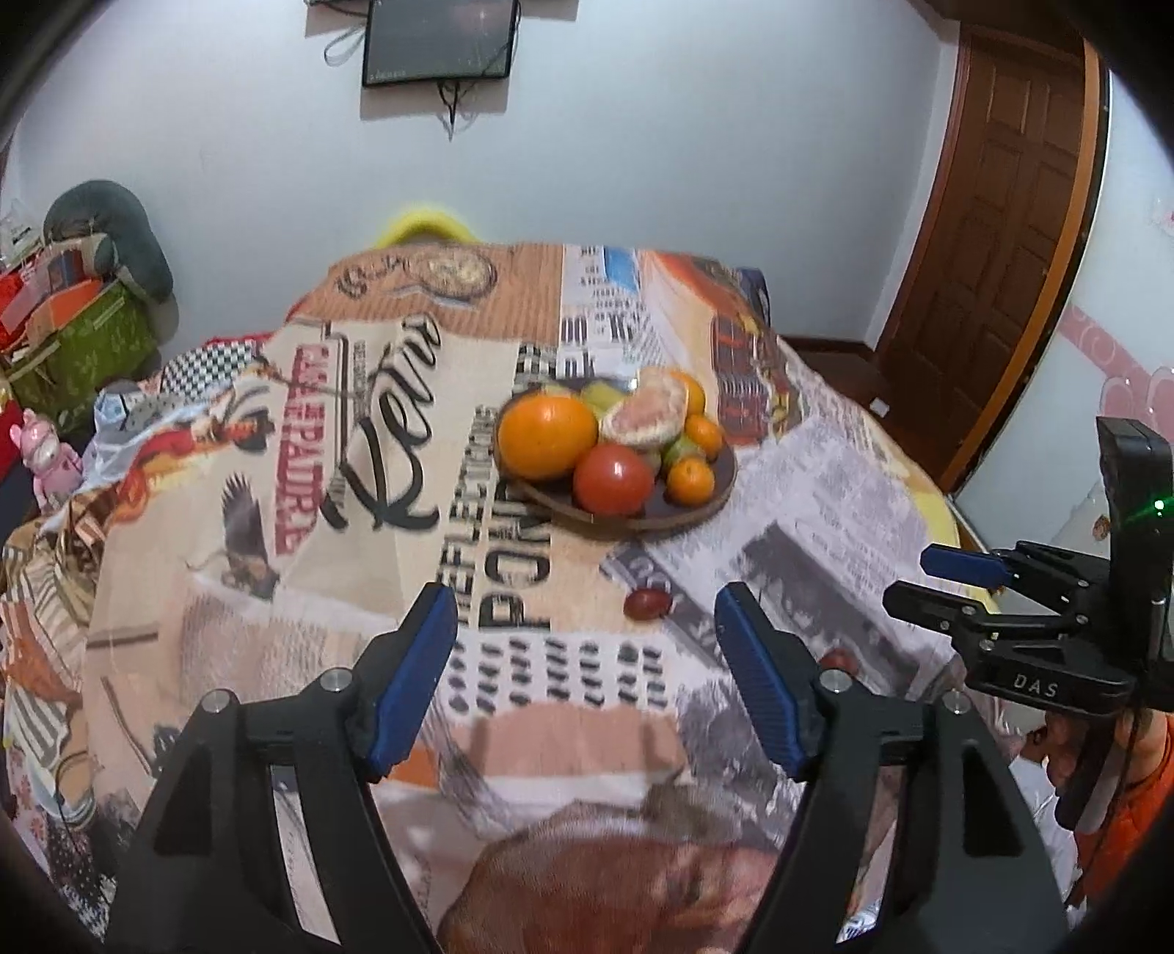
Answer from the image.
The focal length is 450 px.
Question: is the red tomato at (613,481) more than 3.2 cm across
Yes or no?
Answer: Yes

Question: How should the dark round plate at (662,514) be displaced, using the camera's left/right, up/down and forward/back directions, so that it sits where the red tomato at (613,481) is? No need to be exact.
Answer: 4 cm to the left, 2 cm up, 3 cm back

